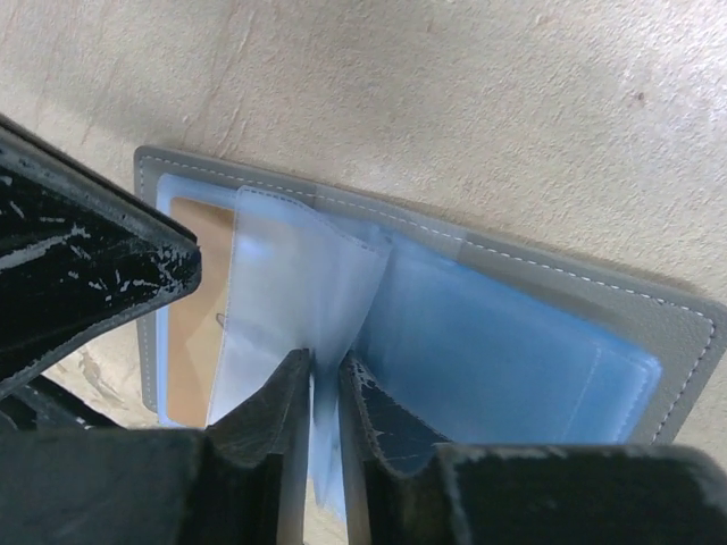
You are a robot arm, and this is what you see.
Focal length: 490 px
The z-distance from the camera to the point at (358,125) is 128 mm.
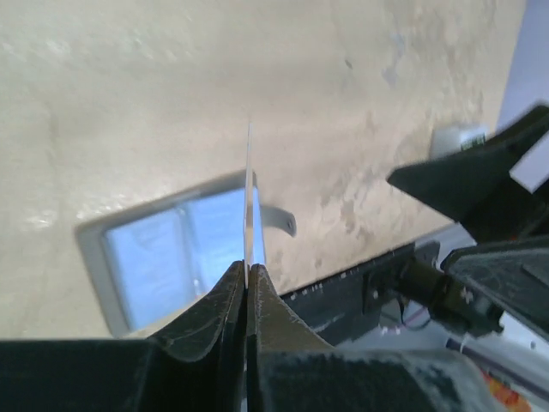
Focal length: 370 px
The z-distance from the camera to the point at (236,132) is 326 mm.
